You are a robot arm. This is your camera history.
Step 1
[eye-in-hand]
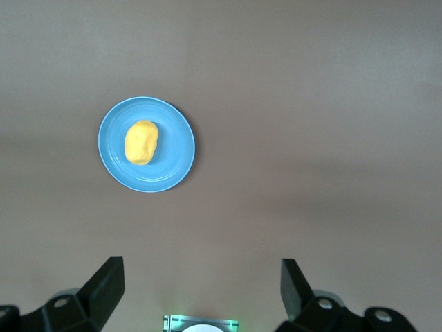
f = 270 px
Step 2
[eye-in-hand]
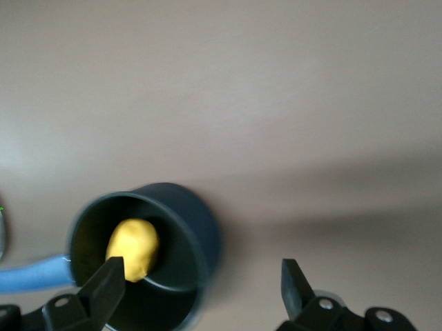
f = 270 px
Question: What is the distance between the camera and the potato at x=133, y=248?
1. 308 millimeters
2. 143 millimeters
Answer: 1.

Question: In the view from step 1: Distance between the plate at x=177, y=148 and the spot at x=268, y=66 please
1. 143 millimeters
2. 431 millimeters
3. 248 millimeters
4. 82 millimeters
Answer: 3.

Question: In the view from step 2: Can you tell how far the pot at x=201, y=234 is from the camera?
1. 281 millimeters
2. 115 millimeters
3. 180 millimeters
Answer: 1.

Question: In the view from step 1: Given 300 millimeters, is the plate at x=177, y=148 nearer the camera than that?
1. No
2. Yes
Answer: 1.

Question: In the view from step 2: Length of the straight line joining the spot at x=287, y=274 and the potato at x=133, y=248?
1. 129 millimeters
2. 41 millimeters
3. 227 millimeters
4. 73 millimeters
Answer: 3.

